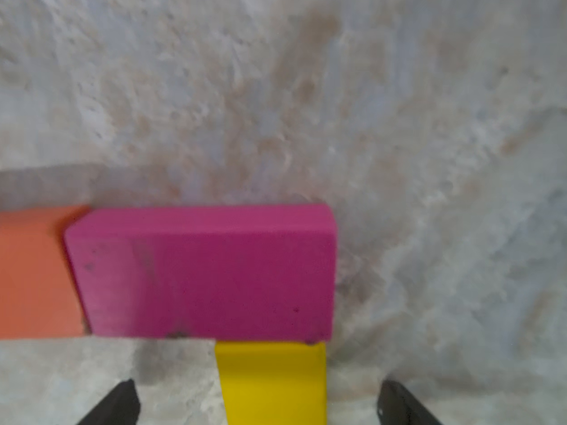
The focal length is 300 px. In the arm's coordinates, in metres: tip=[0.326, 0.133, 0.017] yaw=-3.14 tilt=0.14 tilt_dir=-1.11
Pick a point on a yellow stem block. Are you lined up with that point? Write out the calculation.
Yellow stem block: pixel (275, 414)
Where the gripper would land: (266, 399)
Gap right in the picture ≈ 0.003 m
Gap up in the picture ≈ -0.003 m
Picture right, in the arm's axes = (cos(yaw), sin(yaw)) = (cos(-3.14), sin(-3.14)) = (-1.000, -0.002)
Picture up, in the arm's axes = (-sin(yaw), cos(yaw)) = (0.002, -1.000)
Move = gap right × picture right + gap up × picture up = 0.003 × (-1.000, -0.002) + (-0.003) × (0.002, -1.000) = (-0.003, 0.003) m
New position = tip + move = (0.326, 0.133) + (-0.003, 0.003) = (0.323, 0.136) m
Distance to move = √((-0.003)² + 0.003²) = 0.004 m
Lined up (within 0.02 m)? 0.004 < 0.02, so yes
